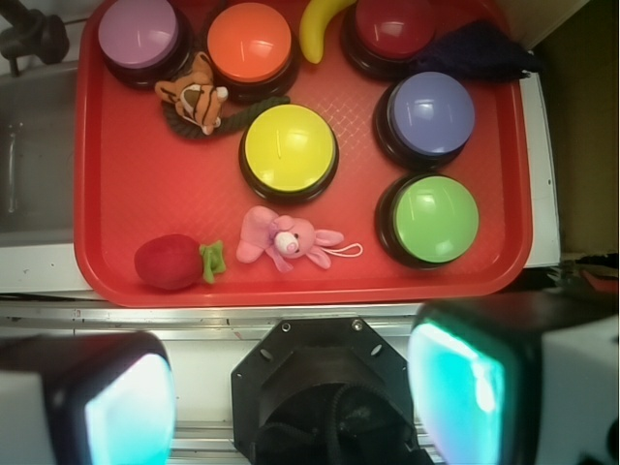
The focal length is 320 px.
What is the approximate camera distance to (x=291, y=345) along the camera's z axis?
0.26 meters

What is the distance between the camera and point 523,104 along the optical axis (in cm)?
29.1

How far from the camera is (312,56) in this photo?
0.892ft

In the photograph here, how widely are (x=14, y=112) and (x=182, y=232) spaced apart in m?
0.22

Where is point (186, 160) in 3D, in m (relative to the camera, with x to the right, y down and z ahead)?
(-0.095, -0.067, 0.278)

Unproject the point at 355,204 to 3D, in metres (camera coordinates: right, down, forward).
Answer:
(0.053, -0.028, 0.281)

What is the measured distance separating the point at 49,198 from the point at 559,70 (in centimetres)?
50.1

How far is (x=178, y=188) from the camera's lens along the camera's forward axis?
10.94 inches

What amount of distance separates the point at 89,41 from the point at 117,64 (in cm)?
5.9

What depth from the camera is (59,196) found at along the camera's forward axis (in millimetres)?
288

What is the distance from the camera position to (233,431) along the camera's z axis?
0.26m

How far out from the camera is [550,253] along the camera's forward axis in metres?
0.29

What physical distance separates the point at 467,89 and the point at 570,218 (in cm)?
15.7

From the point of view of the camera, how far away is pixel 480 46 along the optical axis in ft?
0.90

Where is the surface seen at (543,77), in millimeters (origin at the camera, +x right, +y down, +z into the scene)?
(246, -157, 290)

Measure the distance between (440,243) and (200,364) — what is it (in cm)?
22.6

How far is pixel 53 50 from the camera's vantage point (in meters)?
0.27

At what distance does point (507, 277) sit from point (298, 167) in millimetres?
209
